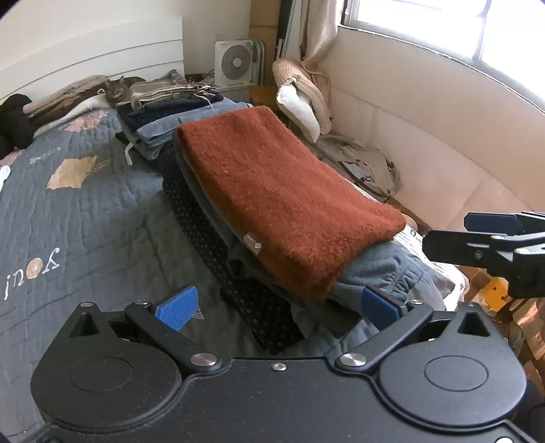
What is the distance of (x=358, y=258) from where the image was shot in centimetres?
28.1

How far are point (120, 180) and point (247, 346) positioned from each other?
0.567 m

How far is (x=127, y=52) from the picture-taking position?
1.142 meters

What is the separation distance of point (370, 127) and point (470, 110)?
0.562 meters

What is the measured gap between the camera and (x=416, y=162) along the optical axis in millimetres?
1099

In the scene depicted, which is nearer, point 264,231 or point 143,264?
point 264,231

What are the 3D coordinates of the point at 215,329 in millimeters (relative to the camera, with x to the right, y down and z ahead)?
(-97, 159, 359)

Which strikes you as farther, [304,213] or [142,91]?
[142,91]

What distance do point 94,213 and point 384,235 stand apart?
629mm

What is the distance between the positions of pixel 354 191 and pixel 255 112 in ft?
0.808

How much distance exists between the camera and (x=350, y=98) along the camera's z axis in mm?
1270

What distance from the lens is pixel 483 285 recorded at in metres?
0.907

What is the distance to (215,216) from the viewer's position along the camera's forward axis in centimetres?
39.0

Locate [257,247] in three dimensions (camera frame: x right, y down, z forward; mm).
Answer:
(-26, 26, 298)

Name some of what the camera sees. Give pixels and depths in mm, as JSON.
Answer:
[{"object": "cat", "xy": [116, 89], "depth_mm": 1052}, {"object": "dark dotted garment", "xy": [204, 225], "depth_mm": 443}, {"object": "folded rust-orange sweater", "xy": [283, 191], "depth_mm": 344}, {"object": "grey-blue garment", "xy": [382, 269], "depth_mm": 281}]

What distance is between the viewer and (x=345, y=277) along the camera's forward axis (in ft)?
0.891

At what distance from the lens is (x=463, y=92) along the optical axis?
77.8cm

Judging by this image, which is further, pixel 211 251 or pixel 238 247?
pixel 211 251
